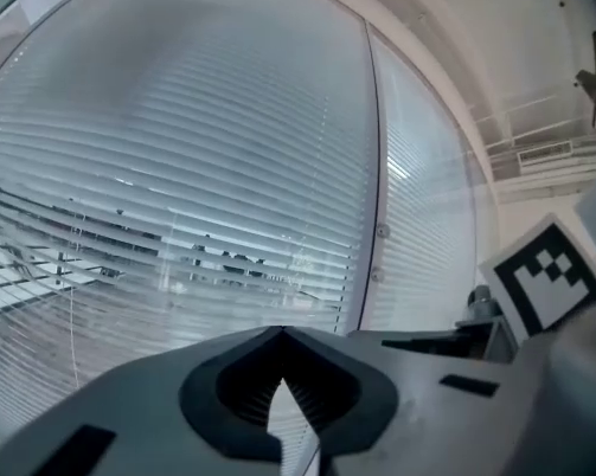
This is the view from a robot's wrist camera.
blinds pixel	(171, 192)
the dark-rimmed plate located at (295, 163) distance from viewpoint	No dark-rimmed plate in this image.
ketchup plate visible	No.
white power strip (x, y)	Not visible.
